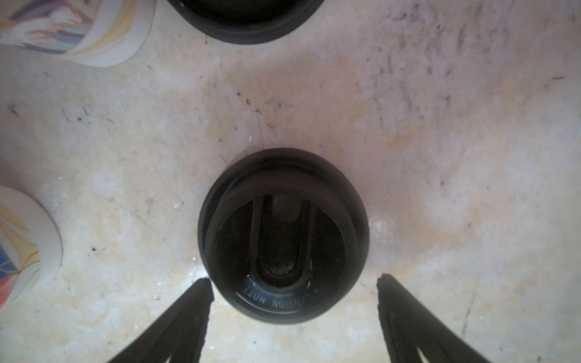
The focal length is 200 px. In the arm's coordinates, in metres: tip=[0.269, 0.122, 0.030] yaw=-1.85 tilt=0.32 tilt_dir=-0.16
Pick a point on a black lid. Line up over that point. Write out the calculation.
Black lid: pixel (282, 235)
Spot straight below the gripper: (294, 283)
Gap right in the image ≈ -0.007 m
Gap up in the image ≈ 0.020 m
Image right, in the arm's axes = (cos(yaw), sin(yaw)) = (cos(-1.85), sin(-1.85)) = (-0.276, -0.961)
Image up, in the arm's axes = (-sin(yaw), cos(yaw)) = (0.961, -0.276)
Move = gap right · image right + gap up · image up = -0.007 · (-0.276, -0.961) + 0.020 · (0.961, -0.276) = (0.021, 0.001) m
Target = tip + move = (0.269, 0.122) + (0.021, 0.001) = (0.290, 0.123) m
Distance to move = √(0.021² + 0.001²) = 0.021 m
Lined up before moving (within 0.02 m)? 0.021 ≥ 0.02, so no
